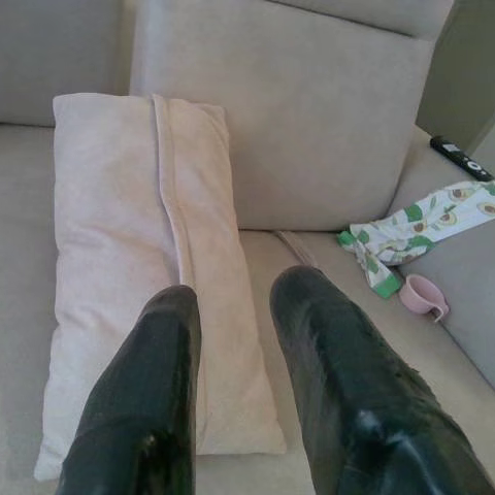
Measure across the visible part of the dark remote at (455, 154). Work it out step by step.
True size ≈ 16.4 cm
Edge pixels: (432, 138), (491, 180)
Apparent size = √((491 - 432)² + (180 - 138)²) = 72 px
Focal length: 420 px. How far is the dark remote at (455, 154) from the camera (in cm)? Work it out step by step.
Depth = focal length · true size / apparent size = 420 · 16.4 / 72 = 95.7 cm
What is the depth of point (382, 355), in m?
0.064
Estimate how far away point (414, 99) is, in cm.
84.1
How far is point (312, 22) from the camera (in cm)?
70.8
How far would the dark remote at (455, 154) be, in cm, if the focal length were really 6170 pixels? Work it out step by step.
Depth = focal length · true size / apparent size = 6170 · 16.4 / 72 = 1405.4 cm
